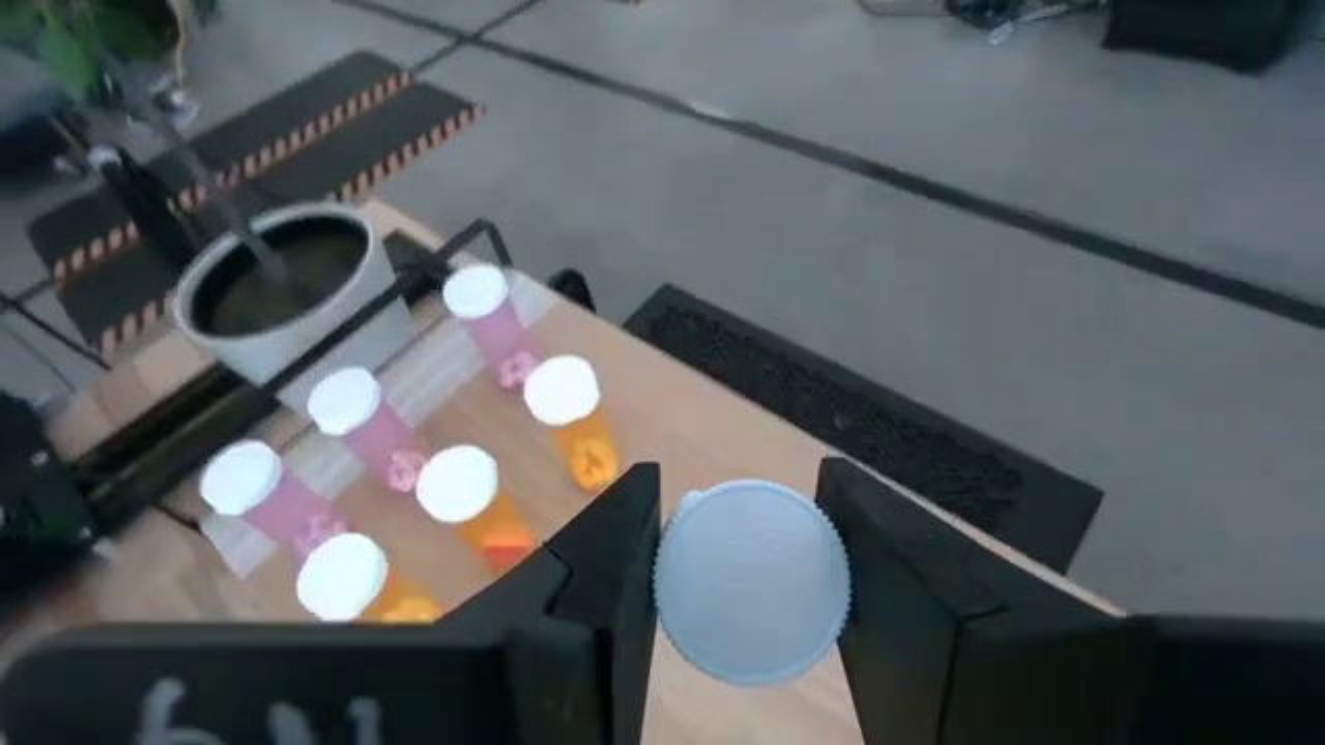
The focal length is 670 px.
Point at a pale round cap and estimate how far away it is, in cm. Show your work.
Location: (458, 477)
Edges: (428, 513), (488, 453)
Apparent span = sqrt((488 - 428)**2 + (513 - 453)**2) = 85 px
Actual span ~ 2.7 cm
Depth = focal length * actual span / apparent span = 670 * 2.7 / 85 = 21.3 cm
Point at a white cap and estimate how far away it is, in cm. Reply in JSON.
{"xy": [342, 572], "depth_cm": 21.0}
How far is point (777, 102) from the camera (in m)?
2.222
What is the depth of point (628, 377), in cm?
32.1
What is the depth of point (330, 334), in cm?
39.1
